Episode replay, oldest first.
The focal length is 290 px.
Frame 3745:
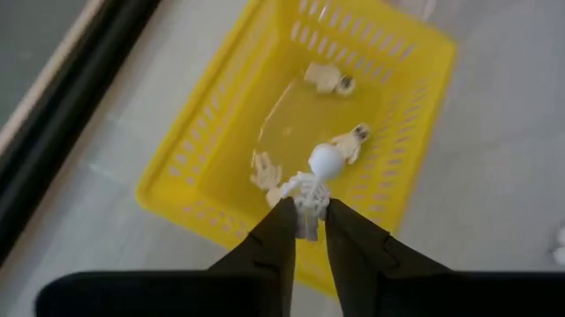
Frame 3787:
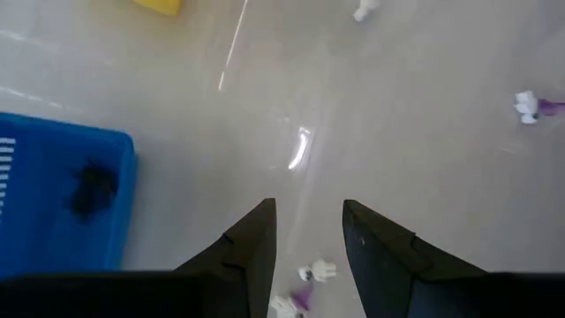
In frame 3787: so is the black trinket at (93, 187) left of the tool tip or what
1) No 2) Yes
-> 2)
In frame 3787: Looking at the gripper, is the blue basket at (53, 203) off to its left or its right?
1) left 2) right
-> 1)
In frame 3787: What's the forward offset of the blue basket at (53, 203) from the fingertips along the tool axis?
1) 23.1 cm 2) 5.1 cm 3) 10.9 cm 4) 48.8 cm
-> 3)
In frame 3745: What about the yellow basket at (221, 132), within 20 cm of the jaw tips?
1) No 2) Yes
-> 2)
